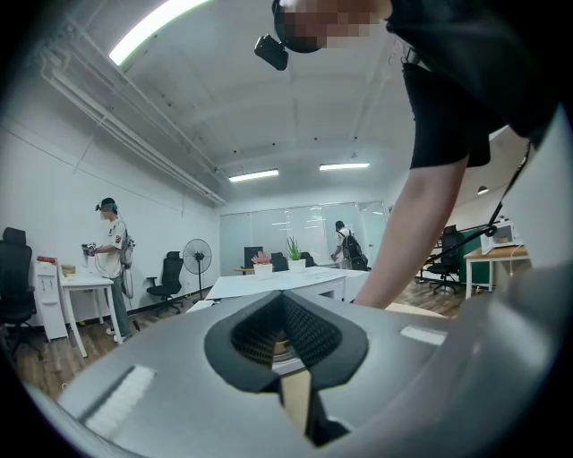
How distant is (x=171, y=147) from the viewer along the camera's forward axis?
2.33 metres

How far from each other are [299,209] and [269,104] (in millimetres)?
2950

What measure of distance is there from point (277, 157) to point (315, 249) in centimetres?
289.4

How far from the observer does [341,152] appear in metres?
3.63

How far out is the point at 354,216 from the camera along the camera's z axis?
4.13 metres

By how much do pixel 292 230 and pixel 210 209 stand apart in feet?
9.43

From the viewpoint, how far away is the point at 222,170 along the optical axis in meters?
3.65

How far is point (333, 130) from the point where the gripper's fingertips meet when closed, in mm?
3847

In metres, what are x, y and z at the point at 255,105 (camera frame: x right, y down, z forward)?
(-0.603, -2.366, 2.050)

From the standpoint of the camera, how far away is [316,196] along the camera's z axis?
14.251 ft

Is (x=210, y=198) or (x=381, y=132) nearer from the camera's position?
(x=381, y=132)

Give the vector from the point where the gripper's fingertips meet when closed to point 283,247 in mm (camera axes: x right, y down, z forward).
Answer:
(-114, 568, 3974)

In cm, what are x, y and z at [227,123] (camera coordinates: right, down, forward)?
(-124.5, -218.6, 230.9)

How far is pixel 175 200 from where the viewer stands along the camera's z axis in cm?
292.0

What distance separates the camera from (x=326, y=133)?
2.94 meters

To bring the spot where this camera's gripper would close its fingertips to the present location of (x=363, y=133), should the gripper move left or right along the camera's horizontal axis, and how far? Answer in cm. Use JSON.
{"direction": "right", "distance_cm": 207.5}

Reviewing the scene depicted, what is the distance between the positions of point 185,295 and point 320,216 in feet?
14.43

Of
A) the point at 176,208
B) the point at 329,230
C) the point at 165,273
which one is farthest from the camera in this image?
the point at 329,230

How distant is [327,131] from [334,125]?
0.24 m

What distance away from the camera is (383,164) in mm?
4052

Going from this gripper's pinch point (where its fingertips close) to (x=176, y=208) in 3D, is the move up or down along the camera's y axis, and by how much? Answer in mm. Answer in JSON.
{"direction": "up", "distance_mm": 533}

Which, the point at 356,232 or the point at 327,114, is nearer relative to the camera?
the point at 327,114

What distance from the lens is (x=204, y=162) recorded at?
315.0 cm

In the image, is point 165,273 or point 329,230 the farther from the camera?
point 329,230

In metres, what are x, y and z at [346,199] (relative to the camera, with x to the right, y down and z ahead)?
(1.977, -0.939, 4.252)

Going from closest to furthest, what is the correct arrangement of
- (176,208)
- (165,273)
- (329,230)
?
(165,273) < (176,208) < (329,230)

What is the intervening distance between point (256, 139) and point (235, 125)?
0.59 metres
